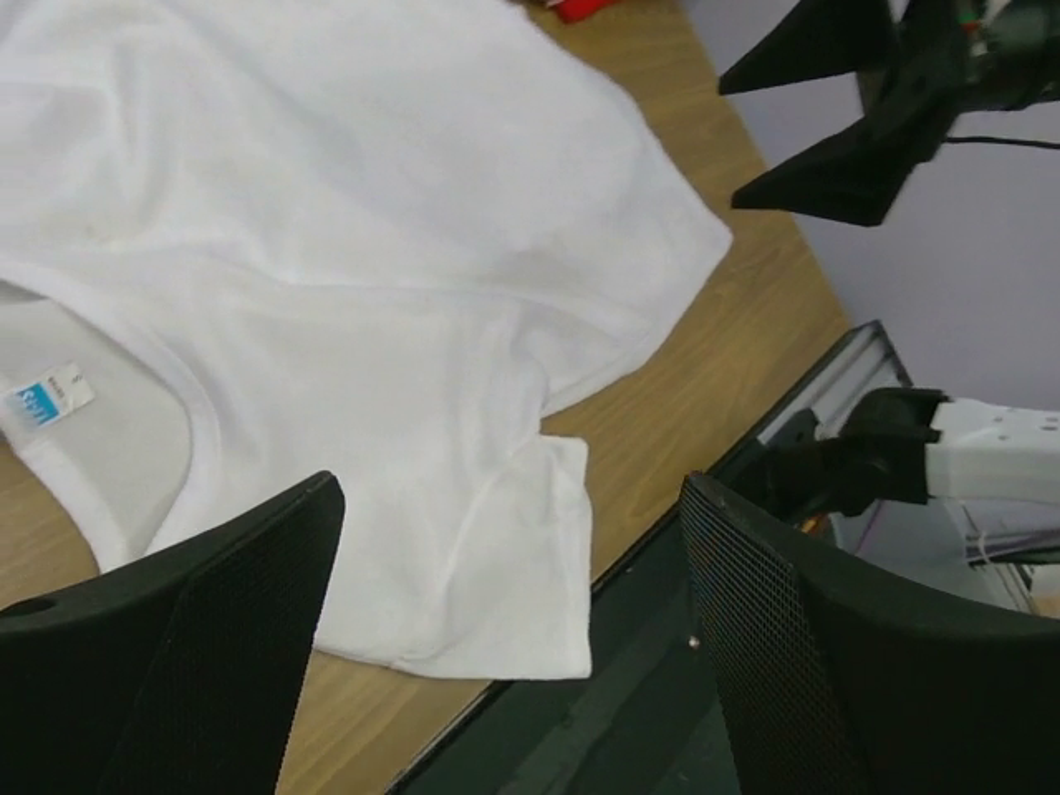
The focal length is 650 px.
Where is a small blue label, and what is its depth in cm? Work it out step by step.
Position in the image: (38, 404)
Endpoints: (27, 388), (51, 422)
Span in the image = sqrt((51 - 27)^2 + (422 - 388)^2) = 42 px
Real span: about 1.9 cm
Distance from the camera = focal length * real span / span in the image = 650 * 1.9 / 42 = 29.4 cm
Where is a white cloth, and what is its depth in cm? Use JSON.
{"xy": [348, 239], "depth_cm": 41.0}
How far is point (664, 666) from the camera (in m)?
0.46
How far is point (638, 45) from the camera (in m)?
0.65
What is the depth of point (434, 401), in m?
0.41
